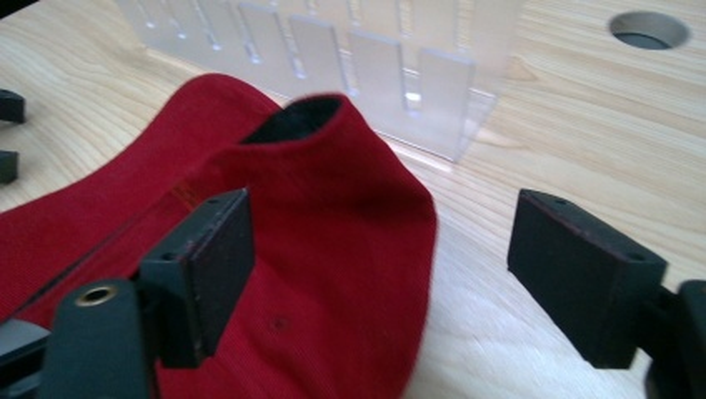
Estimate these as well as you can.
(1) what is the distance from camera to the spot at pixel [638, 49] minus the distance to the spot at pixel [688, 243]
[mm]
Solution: ~80 millimeters
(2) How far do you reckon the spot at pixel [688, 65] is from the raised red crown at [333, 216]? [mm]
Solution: ~256 millimeters
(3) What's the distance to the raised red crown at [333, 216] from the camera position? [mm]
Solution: ~166 millimeters
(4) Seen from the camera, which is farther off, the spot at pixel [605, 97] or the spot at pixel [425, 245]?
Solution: the spot at pixel [605, 97]
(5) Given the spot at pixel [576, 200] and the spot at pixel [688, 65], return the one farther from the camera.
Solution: the spot at pixel [688, 65]
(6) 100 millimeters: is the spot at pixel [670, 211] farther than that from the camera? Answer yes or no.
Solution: yes
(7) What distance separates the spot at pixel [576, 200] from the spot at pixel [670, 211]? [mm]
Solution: ~42 millimeters
